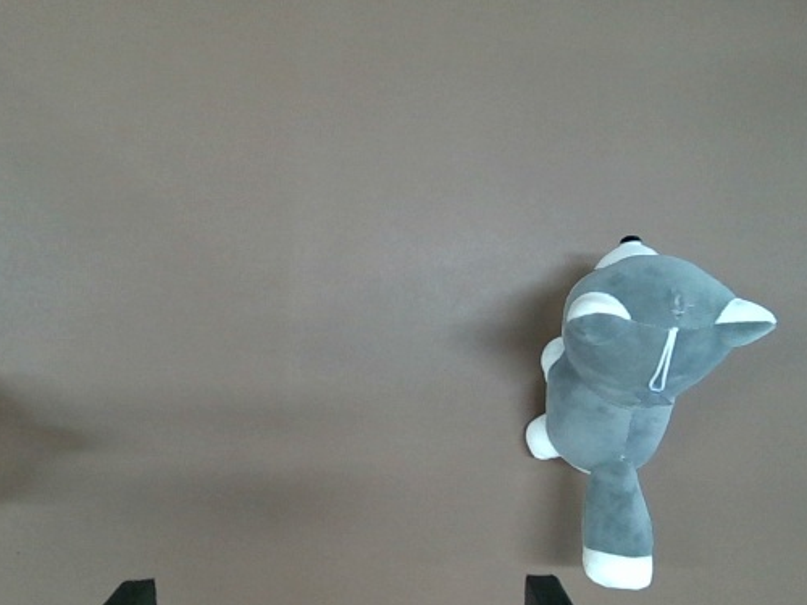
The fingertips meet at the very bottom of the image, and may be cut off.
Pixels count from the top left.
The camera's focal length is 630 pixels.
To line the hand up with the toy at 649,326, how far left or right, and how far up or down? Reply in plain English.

I'd say 19.4 centimetres right and 5.2 centimetres up.

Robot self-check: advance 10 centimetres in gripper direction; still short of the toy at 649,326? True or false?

true

